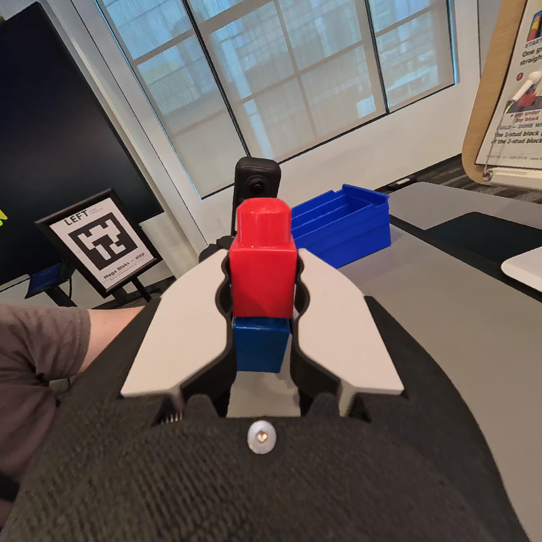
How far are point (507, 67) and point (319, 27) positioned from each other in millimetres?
2925

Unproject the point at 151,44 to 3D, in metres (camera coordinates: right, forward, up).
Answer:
(-1.127, 2.244, 2.136)

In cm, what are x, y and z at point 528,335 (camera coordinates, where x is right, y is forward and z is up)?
(26.3, 26.0, -6.6)

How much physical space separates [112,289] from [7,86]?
44.83 inches

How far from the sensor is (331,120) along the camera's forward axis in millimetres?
2633

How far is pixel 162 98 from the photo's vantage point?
7.963 ft

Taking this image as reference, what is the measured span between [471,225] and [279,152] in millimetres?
2607

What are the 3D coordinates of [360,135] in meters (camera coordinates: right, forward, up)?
(0.958, 2.651, 1.469)

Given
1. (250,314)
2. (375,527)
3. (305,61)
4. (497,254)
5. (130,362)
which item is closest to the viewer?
(375,527)

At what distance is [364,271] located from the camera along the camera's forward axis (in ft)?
1.513

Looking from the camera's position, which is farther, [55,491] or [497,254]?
[497,254]

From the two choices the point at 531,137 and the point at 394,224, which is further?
the point at 394,224

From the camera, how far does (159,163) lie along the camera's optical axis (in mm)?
2549

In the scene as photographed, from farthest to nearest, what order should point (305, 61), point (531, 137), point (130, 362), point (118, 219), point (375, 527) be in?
point (305, 61), point (118, 219), point (531, 137), point (130, 362), point (375, 527)

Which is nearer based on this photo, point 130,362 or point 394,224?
point 130,362

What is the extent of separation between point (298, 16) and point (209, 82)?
101.2cm

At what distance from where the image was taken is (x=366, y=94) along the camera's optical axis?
2558mm

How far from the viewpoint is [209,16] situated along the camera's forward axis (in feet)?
7.214

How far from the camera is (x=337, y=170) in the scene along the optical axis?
9.138 ft

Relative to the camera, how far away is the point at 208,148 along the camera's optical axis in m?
2.644

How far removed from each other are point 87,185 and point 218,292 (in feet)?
5.311

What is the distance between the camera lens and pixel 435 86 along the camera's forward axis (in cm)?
257.0

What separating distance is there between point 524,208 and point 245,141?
267.6 cm
